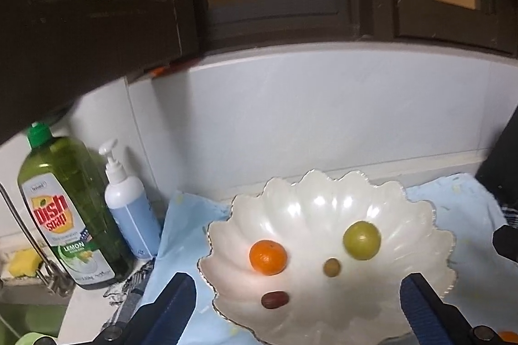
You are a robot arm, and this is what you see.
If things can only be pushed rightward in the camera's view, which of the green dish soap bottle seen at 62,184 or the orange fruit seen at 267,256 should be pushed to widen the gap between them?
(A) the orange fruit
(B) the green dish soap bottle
(A) the orange fruit
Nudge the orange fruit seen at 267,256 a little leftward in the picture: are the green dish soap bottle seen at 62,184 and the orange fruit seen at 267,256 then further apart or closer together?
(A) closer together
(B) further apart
(A) closer together
